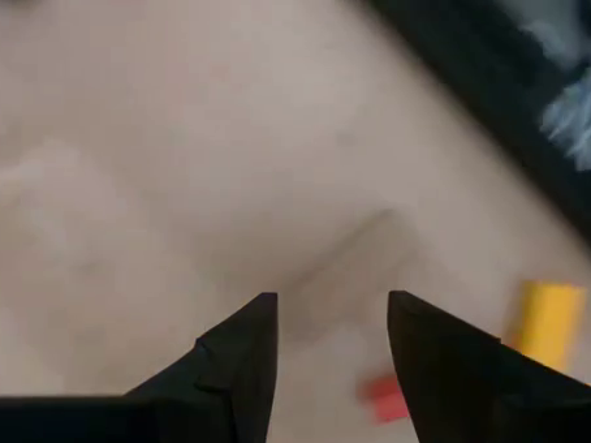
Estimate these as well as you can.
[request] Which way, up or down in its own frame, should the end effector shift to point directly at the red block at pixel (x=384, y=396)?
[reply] In the tool frame, the vertical direction toward the red block at pixel (x=384, y=396) is down.
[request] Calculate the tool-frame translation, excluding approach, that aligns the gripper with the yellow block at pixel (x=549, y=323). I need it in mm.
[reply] The gripper should go 121 mm right and 62 mm down.
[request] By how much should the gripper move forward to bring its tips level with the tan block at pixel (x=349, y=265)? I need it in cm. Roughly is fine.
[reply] Roughly 10 cm ahead of the tips.
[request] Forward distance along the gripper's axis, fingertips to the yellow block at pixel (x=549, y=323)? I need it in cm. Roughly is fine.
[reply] Something like 9 cm.
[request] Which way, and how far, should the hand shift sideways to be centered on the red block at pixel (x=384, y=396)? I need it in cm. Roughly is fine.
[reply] Looks like 4 cm right.
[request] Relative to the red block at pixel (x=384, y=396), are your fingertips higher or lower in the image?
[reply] In the image, the fingertips appear higher than the red block at pixel (x=384, y=396).
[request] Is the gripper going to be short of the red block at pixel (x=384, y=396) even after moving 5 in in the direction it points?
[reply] No.
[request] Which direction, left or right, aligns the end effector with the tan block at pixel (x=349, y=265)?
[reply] It's right for the tan block at pixel (x=349, y=265).
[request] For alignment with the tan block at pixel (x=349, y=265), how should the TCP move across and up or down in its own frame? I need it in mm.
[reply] The in-plane displacement from the gripper axis to the tan block at pixel (x=349, y=265) amounts to 18 mm right and 36 mm down.
